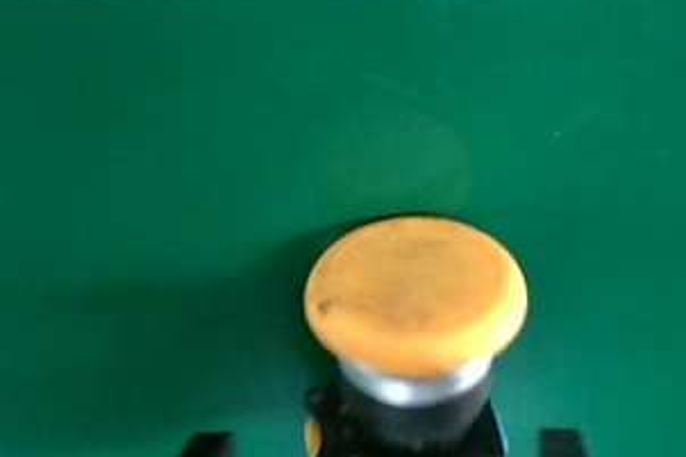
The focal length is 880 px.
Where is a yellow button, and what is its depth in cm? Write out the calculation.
Position in the image: (419, 296)
Endpoints: (305, 297), (525, 297)
Span in the image = 525 - 305 = 220 px
Actual span: about 4.1 cm
Depth = focal length * actual span / span in the image = 880 * 4.1 / 220 = 16.4 cm
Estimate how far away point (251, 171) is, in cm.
15.9
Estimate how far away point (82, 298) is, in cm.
16.4
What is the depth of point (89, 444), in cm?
17.9
